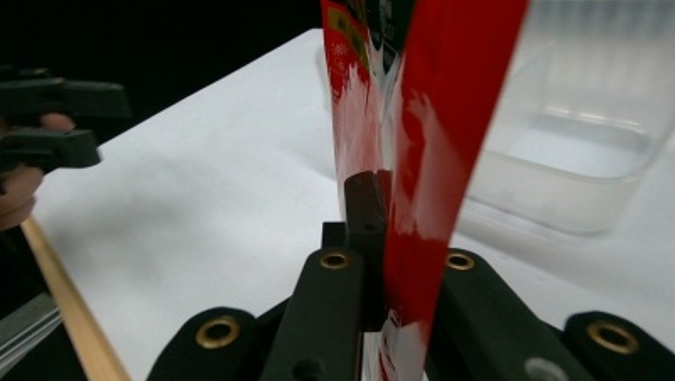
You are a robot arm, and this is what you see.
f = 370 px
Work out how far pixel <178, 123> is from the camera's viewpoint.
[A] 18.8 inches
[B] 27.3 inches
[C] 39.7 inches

A

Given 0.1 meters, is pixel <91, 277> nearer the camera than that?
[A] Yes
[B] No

B

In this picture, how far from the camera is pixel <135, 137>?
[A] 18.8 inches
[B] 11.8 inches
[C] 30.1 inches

A

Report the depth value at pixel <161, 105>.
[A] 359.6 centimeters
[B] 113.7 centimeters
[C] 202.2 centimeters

B

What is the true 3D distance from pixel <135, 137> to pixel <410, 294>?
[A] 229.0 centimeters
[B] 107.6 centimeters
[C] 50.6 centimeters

C

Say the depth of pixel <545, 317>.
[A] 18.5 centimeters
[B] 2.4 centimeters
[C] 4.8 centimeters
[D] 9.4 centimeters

A

